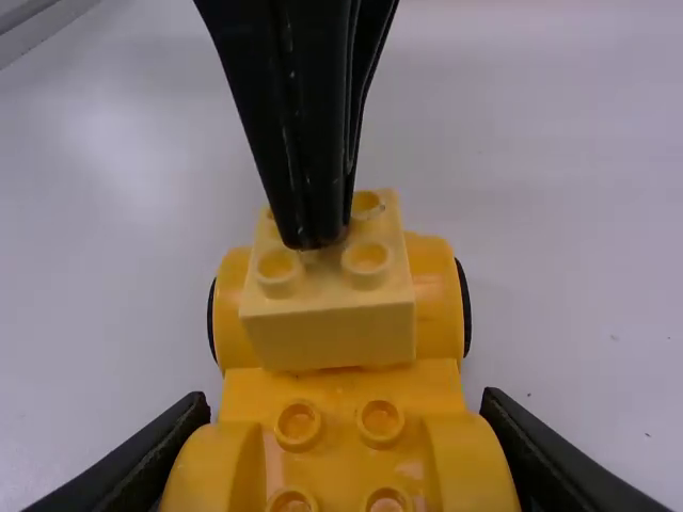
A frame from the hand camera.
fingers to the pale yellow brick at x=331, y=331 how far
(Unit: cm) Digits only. 2.5
